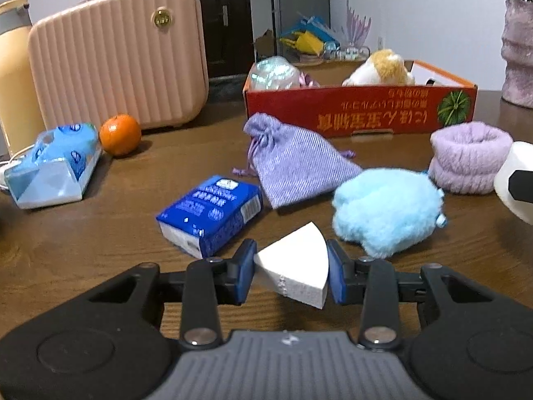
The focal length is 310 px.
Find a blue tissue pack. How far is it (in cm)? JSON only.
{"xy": [211, 215], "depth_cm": 22.2}
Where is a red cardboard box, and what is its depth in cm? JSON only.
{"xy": [359, 110], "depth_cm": 38.4}
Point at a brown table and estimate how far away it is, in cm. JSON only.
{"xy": [88, 246], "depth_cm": 22.7}
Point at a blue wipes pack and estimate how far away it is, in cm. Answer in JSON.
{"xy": [55, 164], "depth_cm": 26.6}
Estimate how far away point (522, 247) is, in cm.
19.7
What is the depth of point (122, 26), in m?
0.369
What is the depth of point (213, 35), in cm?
430.3
